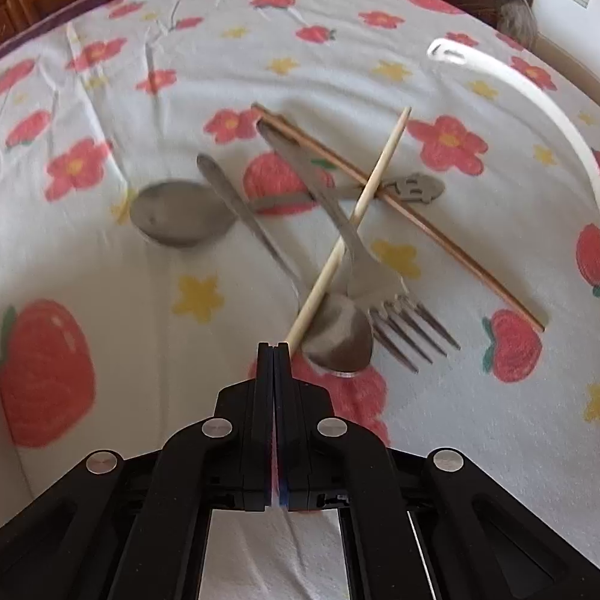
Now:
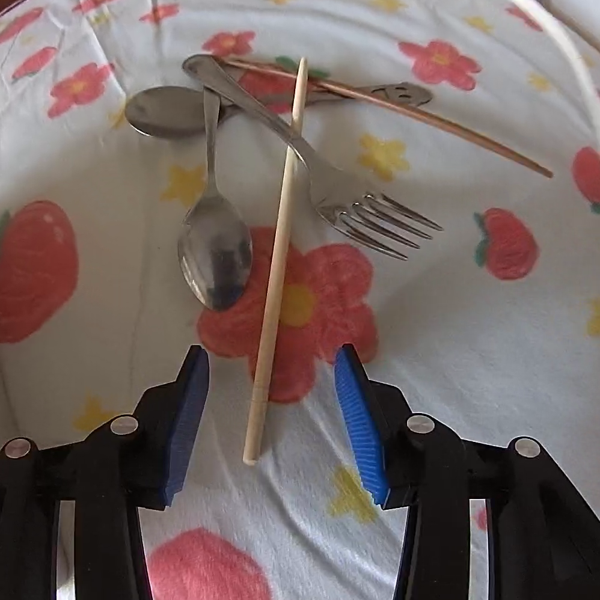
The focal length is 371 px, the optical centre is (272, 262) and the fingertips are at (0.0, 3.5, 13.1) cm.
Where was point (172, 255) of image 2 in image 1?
[190, 375]
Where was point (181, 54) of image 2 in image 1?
[182, 136]
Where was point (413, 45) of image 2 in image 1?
[421, 124]
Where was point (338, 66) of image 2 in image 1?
[347, 151]
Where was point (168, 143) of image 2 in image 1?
[177, 252]
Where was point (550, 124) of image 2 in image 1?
[556, 202]
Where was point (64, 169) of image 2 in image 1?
[68, 267]
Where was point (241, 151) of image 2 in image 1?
[254, 259]
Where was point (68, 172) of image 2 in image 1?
[72, 271]
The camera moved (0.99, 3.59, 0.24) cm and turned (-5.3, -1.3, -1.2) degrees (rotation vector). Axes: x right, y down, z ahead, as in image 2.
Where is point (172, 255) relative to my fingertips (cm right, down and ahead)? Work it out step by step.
Same point in image 1: (190, 375)
Lens distortion: small
Without the rotation = (190, 375) rotated by (5.3, 1.3, 1.2) degrees = (199, 336)
Shift in y = 336 − 255 = 81 px
Pixels from centre = 336 − 262 = 74 px
Depth = (focal length × move down − pixels from centre × move ahead) / shift = (371 × 3.59 − 74 × 0.24) / 81 = (1331.89 − 17.76) / 81 = 1314.13 / 81 = 16.2 cm
Right of the camera = (x − centre x) × depth / focal length = (172 − 272) × 16.2 / 371 = -4.4 cm
Down from the camera = (y − centre y) × depth / focal length = (255 − 262) × 16.2 / 371 = -0.3 cm
From the fingertips = (right, down, depth) − fingertips = (-4.4, -0.3, 16.2) − (0.0, 3.5, 13.1) = (-4.4, -3.8, 3.1) cm
Between the fingers? no
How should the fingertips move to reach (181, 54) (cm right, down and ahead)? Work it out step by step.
Same point in image 1: (182, 136)
Lens distortion: too large to triangulate
Estimated depth ≈ 21.3 cm
Right of the camera ≈ -6.1 cm
Down from the camera ≈ -13.8 cm
From the fingertips = (right, down, depth) − fingertips = (-6.1, -13.8, 21.3) − (0.0, 3.5, 13.1) = (-6.1, -17.3, 8.2) cm
Between the fingers? no
